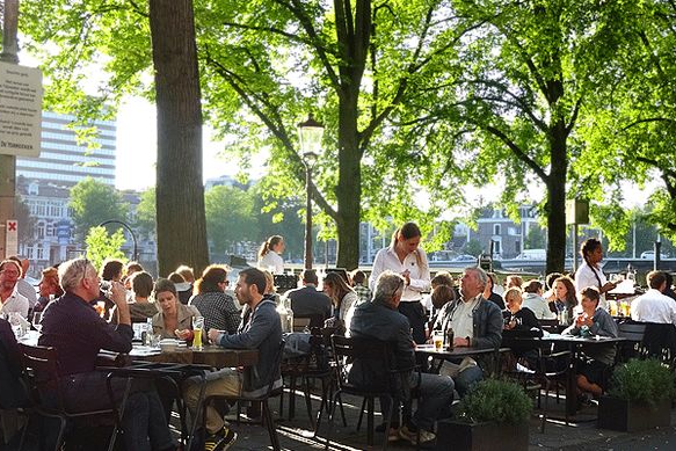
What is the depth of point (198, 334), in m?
8.93
